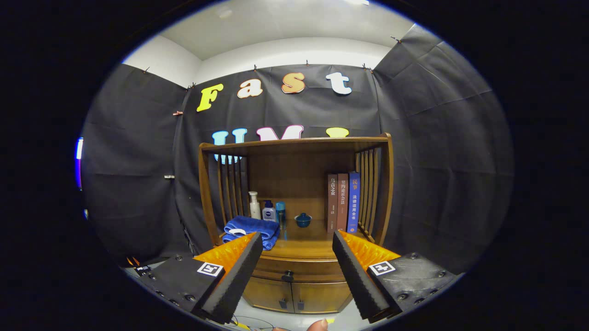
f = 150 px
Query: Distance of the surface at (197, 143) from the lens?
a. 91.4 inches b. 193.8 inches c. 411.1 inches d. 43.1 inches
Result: d.
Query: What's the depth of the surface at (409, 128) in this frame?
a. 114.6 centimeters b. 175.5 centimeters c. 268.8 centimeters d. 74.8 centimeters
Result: d.
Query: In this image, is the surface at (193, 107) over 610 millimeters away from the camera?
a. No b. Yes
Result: b.
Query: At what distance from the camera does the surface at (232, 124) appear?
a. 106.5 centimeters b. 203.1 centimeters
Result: a.
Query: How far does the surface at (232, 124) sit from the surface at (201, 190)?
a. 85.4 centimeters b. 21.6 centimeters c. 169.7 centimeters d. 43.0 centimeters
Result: a.
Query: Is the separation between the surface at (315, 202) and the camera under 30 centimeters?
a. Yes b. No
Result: b.
